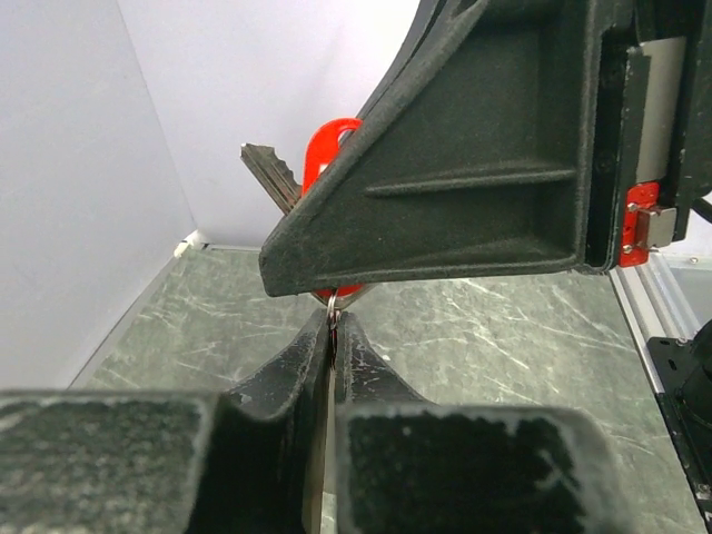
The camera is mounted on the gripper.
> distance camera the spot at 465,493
3.0cm
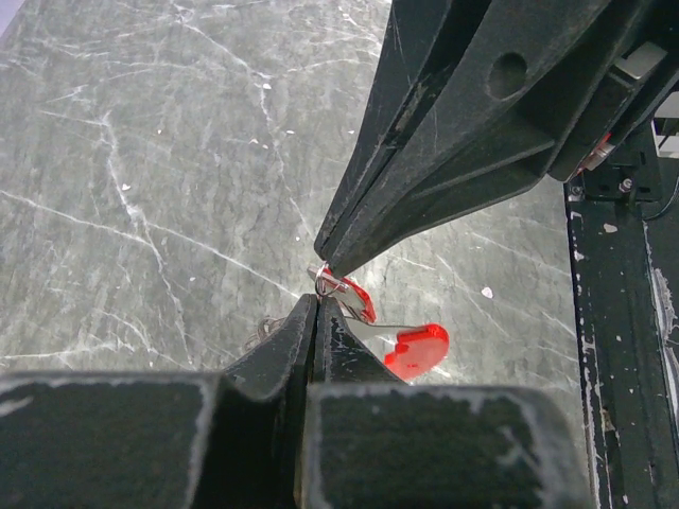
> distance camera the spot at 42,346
38.7cm
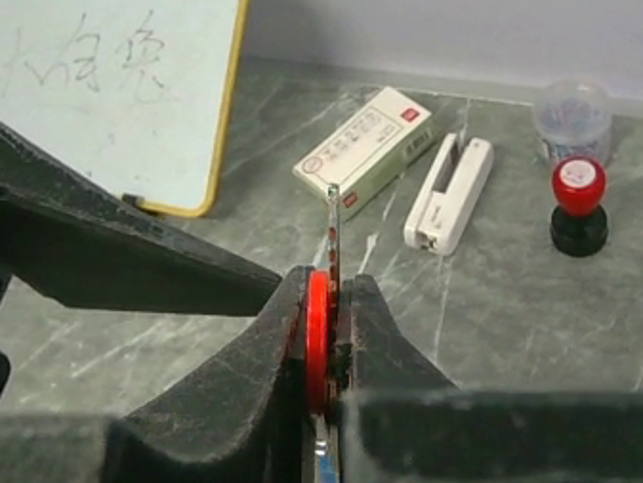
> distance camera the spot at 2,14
72.6cm
